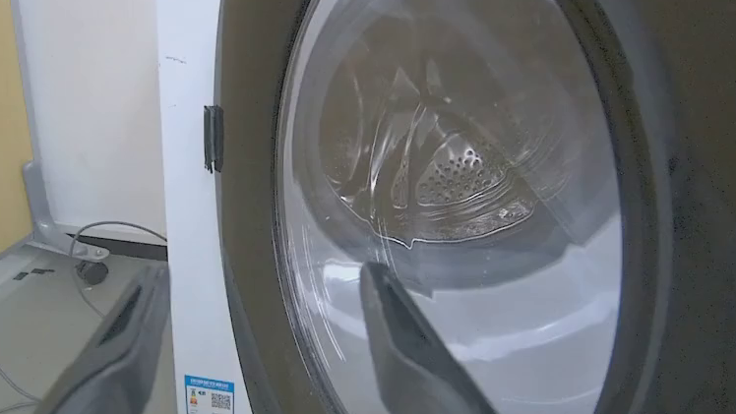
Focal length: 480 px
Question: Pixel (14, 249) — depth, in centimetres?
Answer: 95.7

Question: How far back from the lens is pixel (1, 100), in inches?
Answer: 34.6

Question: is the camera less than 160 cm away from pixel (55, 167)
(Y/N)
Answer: Y

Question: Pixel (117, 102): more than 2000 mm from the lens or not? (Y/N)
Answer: N

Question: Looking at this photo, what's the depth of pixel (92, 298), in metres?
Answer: 0.943

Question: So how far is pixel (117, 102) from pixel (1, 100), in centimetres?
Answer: 23.2

